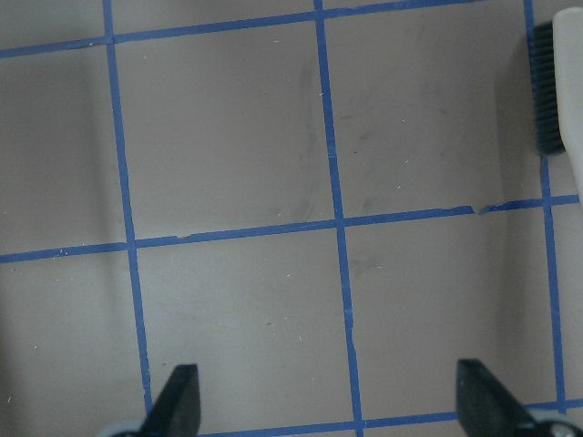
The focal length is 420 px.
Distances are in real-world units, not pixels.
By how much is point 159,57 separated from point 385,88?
0.854 feet

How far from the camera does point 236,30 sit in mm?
481

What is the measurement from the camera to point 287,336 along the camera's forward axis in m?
0.493

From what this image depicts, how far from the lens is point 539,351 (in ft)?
1.597

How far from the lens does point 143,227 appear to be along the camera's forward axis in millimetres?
491

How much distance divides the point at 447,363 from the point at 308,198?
0.824 feet

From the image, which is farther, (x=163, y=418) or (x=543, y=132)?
(x=543, y=132)

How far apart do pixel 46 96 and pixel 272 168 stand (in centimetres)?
27.5

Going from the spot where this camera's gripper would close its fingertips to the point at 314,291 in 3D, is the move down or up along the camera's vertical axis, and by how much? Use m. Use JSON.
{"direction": "down", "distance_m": 0.025}

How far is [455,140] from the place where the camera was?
480 mm

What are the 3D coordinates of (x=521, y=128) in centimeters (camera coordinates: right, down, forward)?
(25.9, -10.4, 47.8)

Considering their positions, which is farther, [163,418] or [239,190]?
[239,190]

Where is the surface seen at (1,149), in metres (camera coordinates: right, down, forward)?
(-0.340, -0.082, 0.492)

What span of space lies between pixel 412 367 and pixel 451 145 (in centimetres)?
26.0

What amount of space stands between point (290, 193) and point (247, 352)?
0.193 meters

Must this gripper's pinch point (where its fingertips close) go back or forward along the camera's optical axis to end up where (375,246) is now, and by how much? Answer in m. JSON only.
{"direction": "forward", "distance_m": 0.326}

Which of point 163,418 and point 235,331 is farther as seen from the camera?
point 235,331

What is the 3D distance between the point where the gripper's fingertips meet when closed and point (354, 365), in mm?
355

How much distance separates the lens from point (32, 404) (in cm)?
50.2

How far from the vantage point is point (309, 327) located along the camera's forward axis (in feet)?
1.613

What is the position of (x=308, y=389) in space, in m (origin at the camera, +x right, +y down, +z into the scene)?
(0.018, 0.198, 0.494)

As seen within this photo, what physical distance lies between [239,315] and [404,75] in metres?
0.335

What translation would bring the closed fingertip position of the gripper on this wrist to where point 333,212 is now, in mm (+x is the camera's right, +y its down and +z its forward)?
(35, -66, 326)

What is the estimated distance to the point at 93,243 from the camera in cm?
49.3

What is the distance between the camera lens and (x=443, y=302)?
0.487 metres
